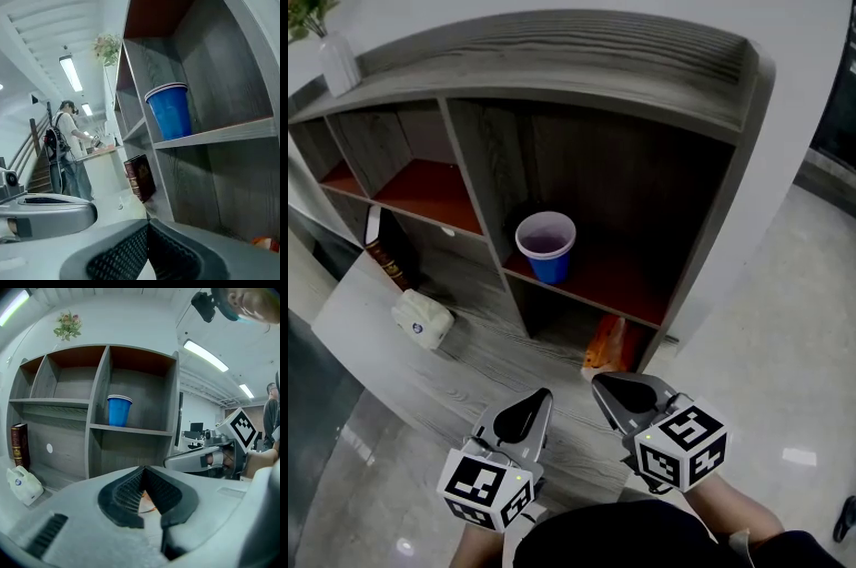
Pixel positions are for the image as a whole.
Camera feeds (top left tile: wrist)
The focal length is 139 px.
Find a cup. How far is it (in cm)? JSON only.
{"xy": [170, 110], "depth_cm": 20.8}
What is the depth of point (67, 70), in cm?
185.9
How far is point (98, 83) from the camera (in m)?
3.125
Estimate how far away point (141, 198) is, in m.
0.670
